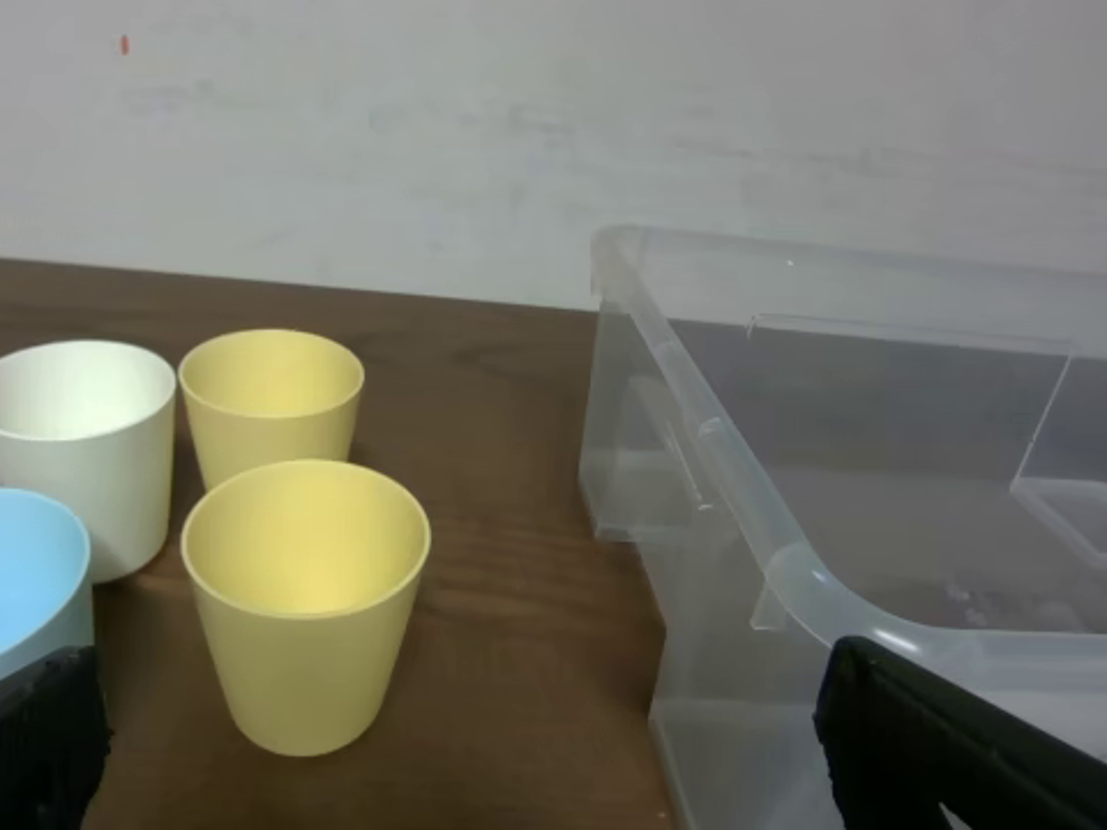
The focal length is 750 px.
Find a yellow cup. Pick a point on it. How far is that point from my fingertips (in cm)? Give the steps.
Where the fingertips would meet: pixel (440, 681), depth ≈ 9.5 cm
Yellow cup: pixel (307, 538), depth ≈ 27.3 cm
Forward = object depth - fingertip depth = 27.3 - 9.5 = 17.8 cm
Right of the fingertips ≈ -5.0 cm
Down from the fingertips ≈ 1.1 cm
Straight-line distance = √(forward² + right² + down²) = √(17.8² + (-5.0)² + 1.1²) = 18.5 cm
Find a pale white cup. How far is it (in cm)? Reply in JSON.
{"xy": [70, 402], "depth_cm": 32.5}
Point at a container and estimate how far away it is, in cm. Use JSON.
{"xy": [882, 446], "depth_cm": 44.5}
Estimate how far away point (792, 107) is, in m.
0.534
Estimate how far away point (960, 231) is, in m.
0.584
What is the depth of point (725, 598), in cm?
22.0
